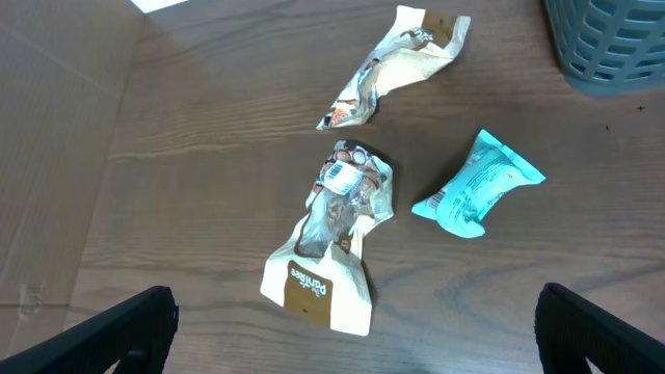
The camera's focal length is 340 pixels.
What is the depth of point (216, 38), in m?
0.620
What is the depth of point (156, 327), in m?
0.088
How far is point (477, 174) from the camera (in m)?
0.351
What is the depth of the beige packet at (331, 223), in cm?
41.2
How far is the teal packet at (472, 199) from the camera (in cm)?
37.6
